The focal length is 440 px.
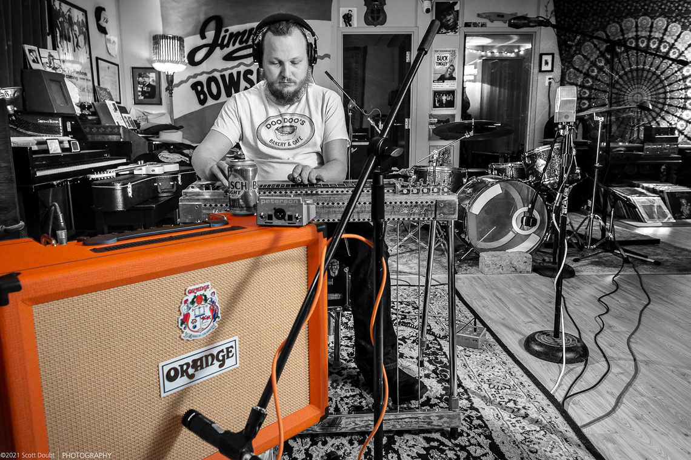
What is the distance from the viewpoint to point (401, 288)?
292cm

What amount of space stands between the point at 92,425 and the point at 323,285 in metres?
0.52

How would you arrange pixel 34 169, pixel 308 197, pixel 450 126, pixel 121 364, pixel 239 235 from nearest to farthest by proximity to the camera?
pixel 121 364
pixel 239 235
pixel 308 197
pixel 34 169
pixel 450 126

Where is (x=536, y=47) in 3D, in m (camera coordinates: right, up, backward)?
(2.46, 2.36, -5.72)

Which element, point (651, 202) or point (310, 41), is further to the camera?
point (651, 202)

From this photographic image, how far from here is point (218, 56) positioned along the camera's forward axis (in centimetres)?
564

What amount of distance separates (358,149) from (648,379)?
4545mm

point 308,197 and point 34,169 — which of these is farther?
point 34,169

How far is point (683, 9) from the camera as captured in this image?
5.37 metres

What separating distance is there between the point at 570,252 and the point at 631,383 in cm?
219

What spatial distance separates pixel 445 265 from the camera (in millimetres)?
3492

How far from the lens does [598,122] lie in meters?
3.36

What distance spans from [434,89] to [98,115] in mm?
3922

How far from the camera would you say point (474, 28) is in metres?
5.64

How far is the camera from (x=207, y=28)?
18.3ft

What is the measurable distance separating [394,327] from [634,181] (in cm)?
426

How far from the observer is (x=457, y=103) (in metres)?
5.81

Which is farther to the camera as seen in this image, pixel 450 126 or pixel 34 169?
pixel 450 126

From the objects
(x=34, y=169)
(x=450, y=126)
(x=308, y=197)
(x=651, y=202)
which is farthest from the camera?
(x=651, y=202)

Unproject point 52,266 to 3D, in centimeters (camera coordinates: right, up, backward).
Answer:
(-46, -6, -70)

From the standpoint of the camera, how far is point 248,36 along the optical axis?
565 centimetres

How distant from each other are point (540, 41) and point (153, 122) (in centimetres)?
493

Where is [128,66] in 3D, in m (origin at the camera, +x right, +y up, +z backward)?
(-2.66, 2.00, -5.43)
